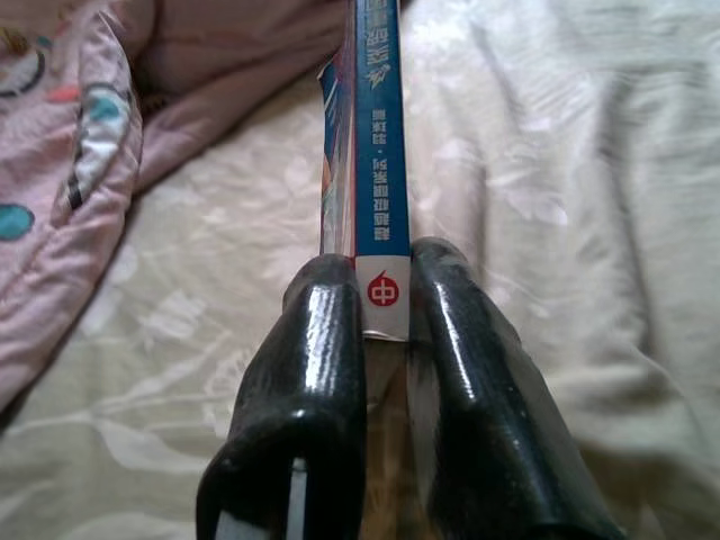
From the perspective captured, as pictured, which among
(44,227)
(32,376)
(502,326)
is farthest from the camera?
(44,227)

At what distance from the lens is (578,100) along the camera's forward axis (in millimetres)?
335

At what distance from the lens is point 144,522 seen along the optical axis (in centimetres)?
20.1

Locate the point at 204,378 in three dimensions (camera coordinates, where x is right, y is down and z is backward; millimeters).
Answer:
(-84, 62, -245)

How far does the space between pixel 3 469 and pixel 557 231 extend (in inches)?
12.86

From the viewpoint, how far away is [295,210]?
333 mm

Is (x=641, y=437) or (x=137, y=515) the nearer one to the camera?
(x=641, y=437)

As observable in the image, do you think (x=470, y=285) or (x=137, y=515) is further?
(x=137, y=515)

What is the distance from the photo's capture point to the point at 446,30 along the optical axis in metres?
0.489

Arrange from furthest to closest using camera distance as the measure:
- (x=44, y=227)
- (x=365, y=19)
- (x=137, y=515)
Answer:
(x=44, y=227), (x=137, y=515), (x=365, y=19)

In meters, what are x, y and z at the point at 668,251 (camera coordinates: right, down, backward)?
(0.159, -0.007, -0.224)

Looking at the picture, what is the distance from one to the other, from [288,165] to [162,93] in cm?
18.7

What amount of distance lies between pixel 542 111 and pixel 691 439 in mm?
254

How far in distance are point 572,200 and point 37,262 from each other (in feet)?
1.135

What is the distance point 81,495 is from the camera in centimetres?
21.8

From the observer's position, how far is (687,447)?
0.160 metres

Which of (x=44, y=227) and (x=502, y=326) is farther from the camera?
(x=44, y=227)

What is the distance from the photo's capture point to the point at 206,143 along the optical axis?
43.7cm

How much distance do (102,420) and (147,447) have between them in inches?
1.52

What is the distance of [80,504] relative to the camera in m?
0.215

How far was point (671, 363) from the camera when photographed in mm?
184

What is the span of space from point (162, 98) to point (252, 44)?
10.7 cm

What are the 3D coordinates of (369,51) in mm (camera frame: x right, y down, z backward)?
(3, -54, -112)
